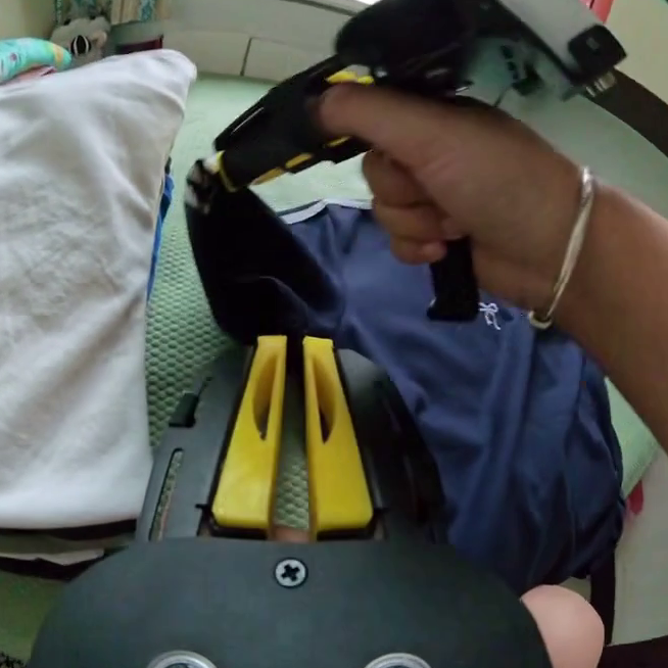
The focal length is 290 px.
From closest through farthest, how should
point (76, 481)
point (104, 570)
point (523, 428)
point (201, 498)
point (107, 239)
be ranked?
point (104, 570) → point (201, 498) → point (76, 481) → point (107, 239) → point (523, 428)

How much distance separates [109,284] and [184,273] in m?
0.137

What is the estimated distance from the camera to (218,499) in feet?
0.194

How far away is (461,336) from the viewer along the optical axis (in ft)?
1.085

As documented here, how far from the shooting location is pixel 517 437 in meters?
0.264

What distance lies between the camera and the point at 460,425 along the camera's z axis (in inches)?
10.08

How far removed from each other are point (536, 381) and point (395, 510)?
0.370 meters

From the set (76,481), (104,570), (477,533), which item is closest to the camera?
(104,570)

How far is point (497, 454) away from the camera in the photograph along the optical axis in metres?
0.245

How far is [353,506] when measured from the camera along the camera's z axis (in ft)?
0.210

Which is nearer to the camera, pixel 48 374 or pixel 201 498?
pixel 201 498

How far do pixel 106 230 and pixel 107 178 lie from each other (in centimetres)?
3.6

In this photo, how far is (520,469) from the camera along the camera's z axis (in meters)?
0.241

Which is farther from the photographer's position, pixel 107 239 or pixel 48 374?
pixel 107 239

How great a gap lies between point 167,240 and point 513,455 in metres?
0.423

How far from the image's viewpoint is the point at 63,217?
0.101 m

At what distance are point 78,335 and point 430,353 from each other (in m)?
0.298

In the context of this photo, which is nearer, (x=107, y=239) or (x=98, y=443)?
(x=98, y=443)

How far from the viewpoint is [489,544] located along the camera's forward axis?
0.198 metres

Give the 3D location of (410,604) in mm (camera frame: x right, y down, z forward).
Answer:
(17, 51, 39)

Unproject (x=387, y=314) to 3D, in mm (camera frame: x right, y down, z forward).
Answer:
(57, -21, 300)

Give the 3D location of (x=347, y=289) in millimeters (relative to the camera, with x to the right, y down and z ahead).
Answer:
(15, -46, 295)
